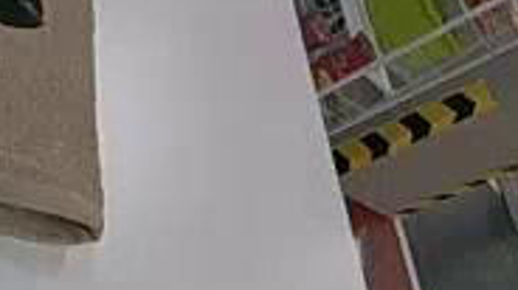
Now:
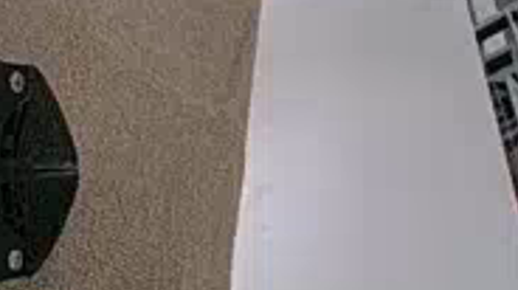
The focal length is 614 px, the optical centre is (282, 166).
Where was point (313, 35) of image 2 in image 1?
out of view
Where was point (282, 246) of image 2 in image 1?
[126, 67]
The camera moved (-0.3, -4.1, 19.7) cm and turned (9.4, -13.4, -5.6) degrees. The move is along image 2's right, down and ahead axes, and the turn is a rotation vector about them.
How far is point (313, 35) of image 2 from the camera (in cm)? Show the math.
Match in image 1: out of view, so can't triangulate
Estimated depth ≈ 41.5 cm
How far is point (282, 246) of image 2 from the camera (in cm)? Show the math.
Match in image 1: (126, 67)
Lens distortion: small
Without the rotation = (126, 67) rotated by (-9.4, 13.4, 5.6) degrees = (279, 163)
Shift in y = 163 - 246 = -83 px
Pixels from centre = 163 - 166 = -3 px
Depth = (focal length × move down - pixels from centre × move ahead) / shift = (614 × (-4.1) - (-3) × 19.7) / (-83) = (-2517.4 - (-59.1)) / (-83) = -2458.3 / (-83) = 29.6 cm
